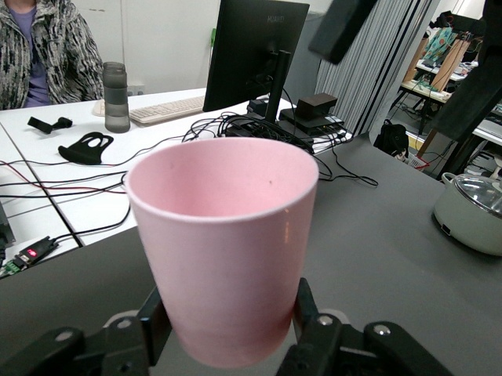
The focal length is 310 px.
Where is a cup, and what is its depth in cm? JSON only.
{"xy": [222, 205], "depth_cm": 14.7}
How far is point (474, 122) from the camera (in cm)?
23.3
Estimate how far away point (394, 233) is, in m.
0.861
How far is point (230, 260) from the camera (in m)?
0.092
